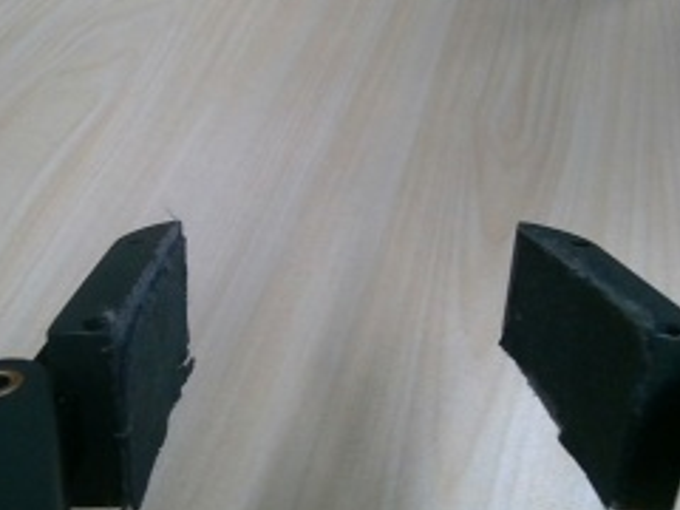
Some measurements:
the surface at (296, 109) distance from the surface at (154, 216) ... 7 centimetres
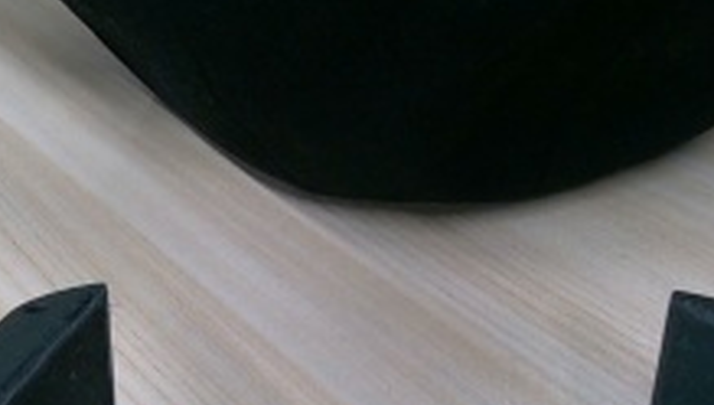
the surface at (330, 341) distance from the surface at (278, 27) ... 6 centimetres
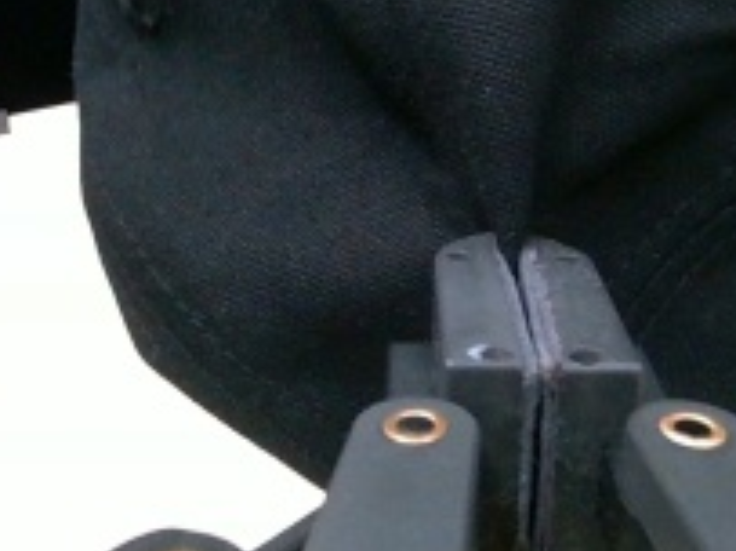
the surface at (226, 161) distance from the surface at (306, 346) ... 3 centimetres
